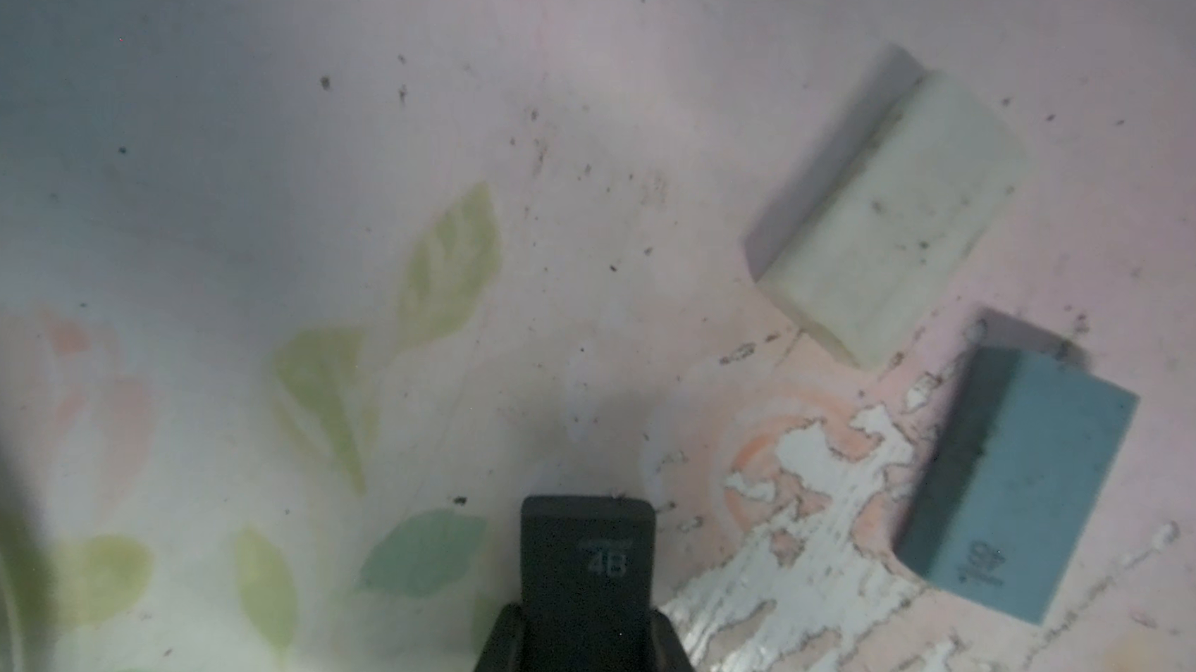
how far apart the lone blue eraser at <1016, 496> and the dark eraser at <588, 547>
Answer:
0.078 metres
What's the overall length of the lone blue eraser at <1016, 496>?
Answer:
0.044 metres
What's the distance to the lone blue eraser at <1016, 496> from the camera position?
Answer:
0.085 metres
